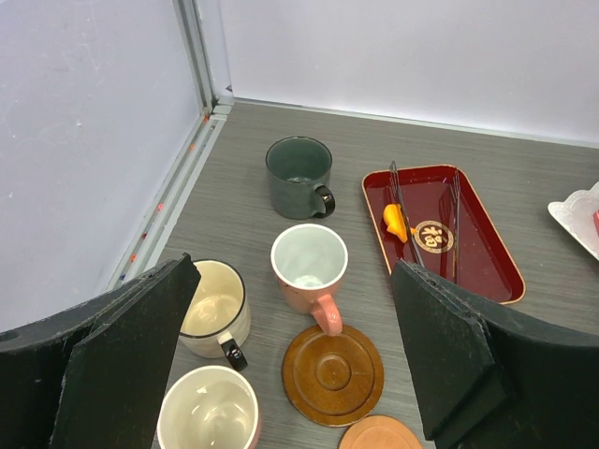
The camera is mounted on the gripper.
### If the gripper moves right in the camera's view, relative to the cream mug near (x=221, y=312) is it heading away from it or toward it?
away from it

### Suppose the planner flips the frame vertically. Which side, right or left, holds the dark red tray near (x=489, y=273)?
right

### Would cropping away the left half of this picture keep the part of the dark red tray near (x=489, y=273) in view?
yes

